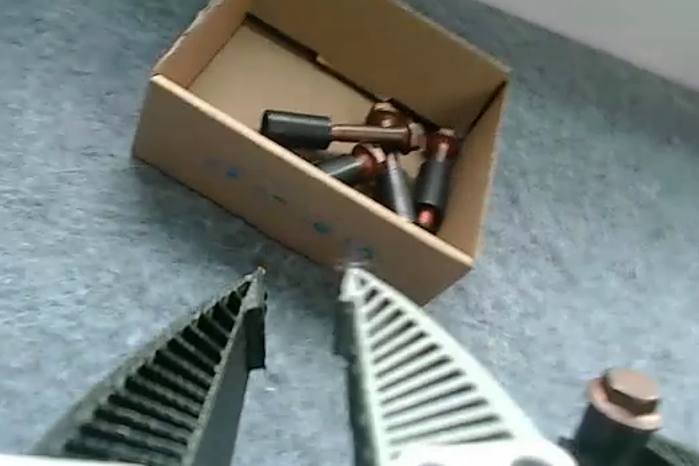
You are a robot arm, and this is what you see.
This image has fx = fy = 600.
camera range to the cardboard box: 0.351m
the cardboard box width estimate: 0.156m
